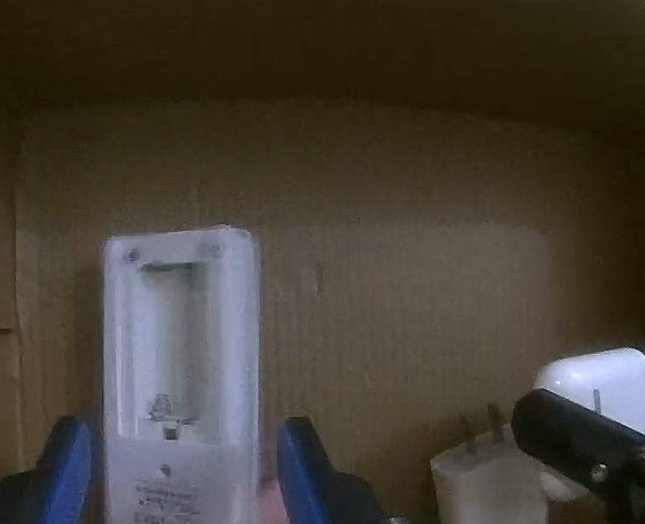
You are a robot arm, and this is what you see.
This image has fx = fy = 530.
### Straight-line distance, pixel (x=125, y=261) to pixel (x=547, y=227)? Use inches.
6.7

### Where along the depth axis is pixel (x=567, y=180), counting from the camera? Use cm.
22.3

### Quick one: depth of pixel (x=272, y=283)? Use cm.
18.1

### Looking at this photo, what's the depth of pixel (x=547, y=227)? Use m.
0.217

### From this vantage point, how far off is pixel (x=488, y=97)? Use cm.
19.3

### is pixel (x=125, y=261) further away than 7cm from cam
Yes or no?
Yes

